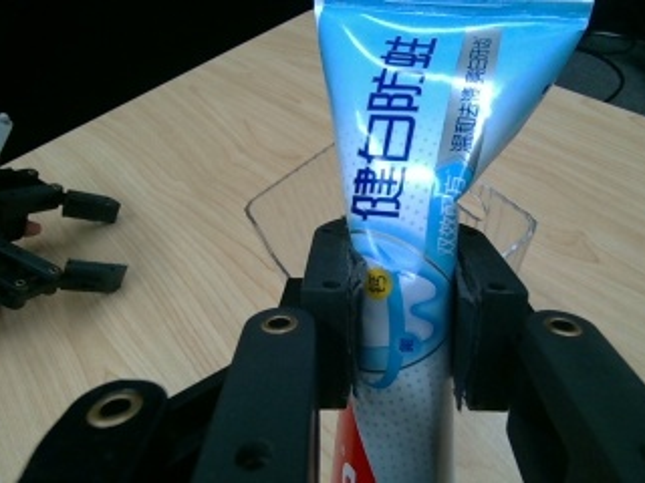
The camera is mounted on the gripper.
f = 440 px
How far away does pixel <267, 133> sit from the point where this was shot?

The depth is 44.4 centimetres.

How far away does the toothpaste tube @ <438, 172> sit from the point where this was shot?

The depth is 8.3 centimetres.

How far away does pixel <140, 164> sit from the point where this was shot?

The depth is 44.8 centimetres.

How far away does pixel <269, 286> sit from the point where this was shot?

The depth is 32.1 centimetres.

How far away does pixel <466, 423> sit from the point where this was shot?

The depth is 23.5 centimetres.

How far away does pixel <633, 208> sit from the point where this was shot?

The depth is 30.4 centimetres.

